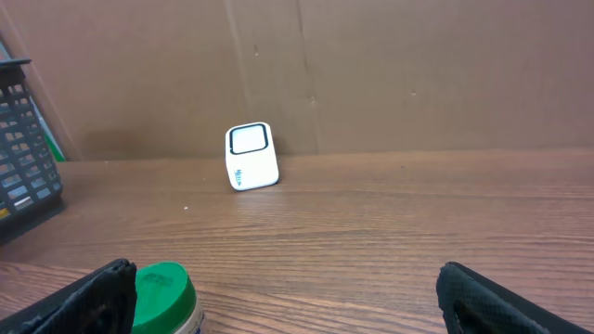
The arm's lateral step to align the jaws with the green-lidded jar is 3.7 inches to the left.
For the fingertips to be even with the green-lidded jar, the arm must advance 3.3 inches.
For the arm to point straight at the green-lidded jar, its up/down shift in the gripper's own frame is 4.9 inches down.
